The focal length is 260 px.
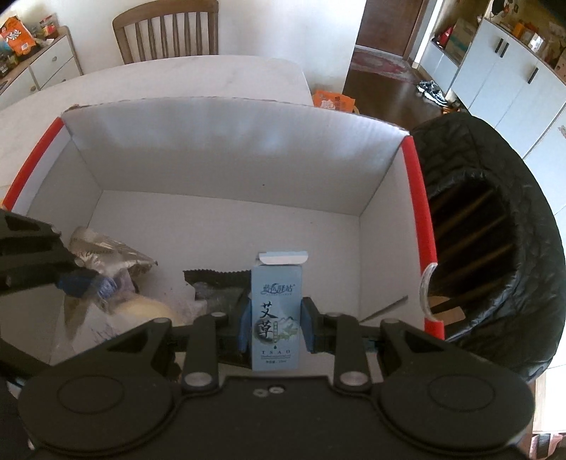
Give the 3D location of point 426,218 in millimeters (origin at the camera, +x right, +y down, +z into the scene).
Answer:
(75, -12, 117)

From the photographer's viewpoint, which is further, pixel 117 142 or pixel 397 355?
pixel 117 142

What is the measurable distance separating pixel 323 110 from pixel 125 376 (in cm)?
15.7

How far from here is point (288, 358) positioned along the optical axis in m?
0.122

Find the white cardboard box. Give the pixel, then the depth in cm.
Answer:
(219,149), 17.9 cm

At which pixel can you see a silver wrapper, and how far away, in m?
(106,251), 0.165 m

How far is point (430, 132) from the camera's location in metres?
0.402

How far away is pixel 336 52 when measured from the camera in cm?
87.3

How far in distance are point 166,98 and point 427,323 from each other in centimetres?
19.4

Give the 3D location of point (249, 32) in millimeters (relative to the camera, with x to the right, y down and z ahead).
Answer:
(-105, -817, 784)

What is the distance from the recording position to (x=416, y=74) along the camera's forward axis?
1.895 m

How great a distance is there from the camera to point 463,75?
135.6 cm

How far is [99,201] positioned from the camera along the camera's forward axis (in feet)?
0.734

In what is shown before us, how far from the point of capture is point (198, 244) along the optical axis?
215 millimetres

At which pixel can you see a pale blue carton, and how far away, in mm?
(277,318), 122 mm

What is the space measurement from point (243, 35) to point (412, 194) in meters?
1.048

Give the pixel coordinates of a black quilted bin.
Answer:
(502,219)

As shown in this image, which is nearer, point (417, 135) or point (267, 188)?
point (267, 188)

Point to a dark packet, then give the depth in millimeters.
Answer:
[212,280], 170 millimeters

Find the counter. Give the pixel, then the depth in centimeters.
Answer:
[198, 76], 33.4 centimeters

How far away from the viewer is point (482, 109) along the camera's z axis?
1.261m

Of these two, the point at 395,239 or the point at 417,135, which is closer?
the point at 395,239

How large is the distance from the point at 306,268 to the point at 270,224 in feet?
0.160
